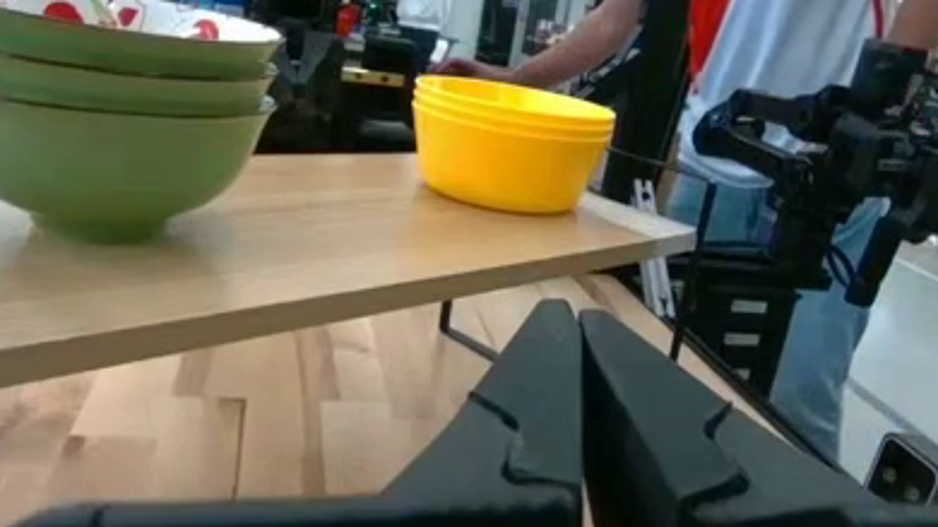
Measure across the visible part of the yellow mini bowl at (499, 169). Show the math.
True size: about 10.4 cm
Opposite edges: (418, 149), (589, 180)
Size in the image = sqrt((589 - 418)^2 + (180 - 149)^2) = 174 px
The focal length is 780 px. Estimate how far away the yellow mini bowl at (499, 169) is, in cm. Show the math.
Depth = focal length * true size / size in the image = 780 * 10.4 / 174 = 46.6 cm
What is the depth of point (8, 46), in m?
0.242
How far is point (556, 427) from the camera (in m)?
0.070
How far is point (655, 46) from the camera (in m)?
0.839
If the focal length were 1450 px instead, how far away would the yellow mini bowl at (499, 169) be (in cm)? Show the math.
Depth = focal length * true size / size in the image = 1450 * 10.4 / 174 = 86.7 cm
